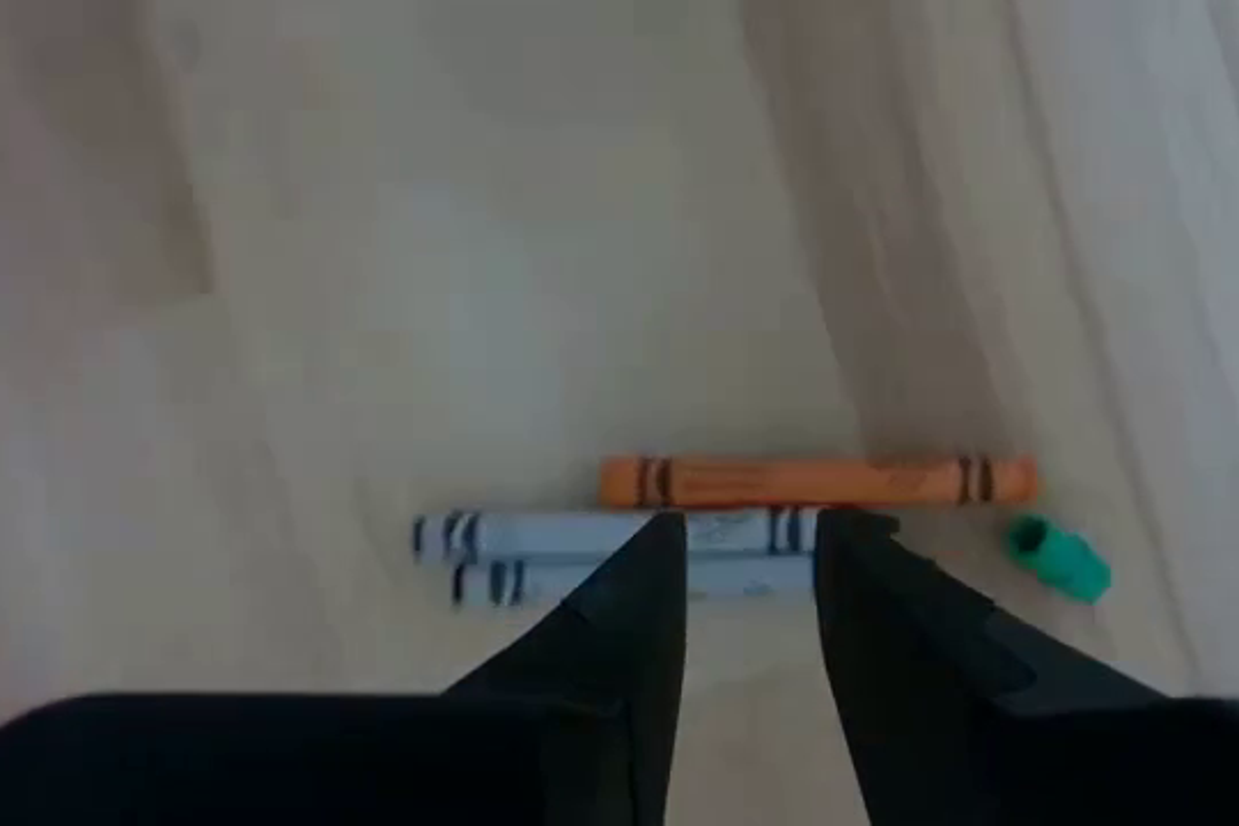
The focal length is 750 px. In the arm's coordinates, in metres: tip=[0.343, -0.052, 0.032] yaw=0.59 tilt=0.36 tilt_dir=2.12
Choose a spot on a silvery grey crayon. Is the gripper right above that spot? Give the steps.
Silvery grey crayon: pixel (769, 531)
Going straight down, the gripper lands at: (731, 513)
Gap right in the image: about 0.007 m
Gap up in the image: about -0.004 m
Image right, in the arm's axes = (cos(yaw), sin(yaw)) = (cos(0.59), sin(0.59)) = (0.831, 0.556)
Image up, in the arm's axes = (-sin(yaw), cos(yaw)) = (-0.556, 0.831)
Move = gap right * image right + gap up * image up = 0.007 * (0.831, 0.556) + (-0.004) * (-0.556, 0.831) = (0.008, 0.001) m
Target = tip + move = (0.343, -0.052) + (0.008, 0.001) = (0.351, -0.051) m
Length of the move = sqrt(0.008^2 + 0.001^2) = 0.008 m
Lined up (within 0.02 m)? 0.008 < 0.02, so yes
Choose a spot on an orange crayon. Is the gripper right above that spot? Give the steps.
Orange crayon: pixel (687, 482)
Going straight down, the gripper lands at: (731, 513)
Gap right in the image: about -0.008 m
Gap up in the image: about 0.006 m
Image right, in the arm's axes = (cos(yaw), sin(yaw)) = (cos(0.59), sin(0.59)) = (0.831, 0.556)
Image up, in the arm's axes = (-sin(yaw), cos(yaw)) = (-0.556, 0.831)
Move = gap right * image right + gap up * image up = -0.008 * (0.831, 0.556) + 0.006 * (-0.556, 0.831) = (-0.010, 0.001) m
Target = tip + move = (0.343, -0.052) + (-0.010, 0.001) = (0.333, -0.051) m
Length of the move = sqrt((-0.010)^2 + 0.001^2) = 0.010 m
Lined up (within 0.02 m)? 0.010 < 0.02, so yes
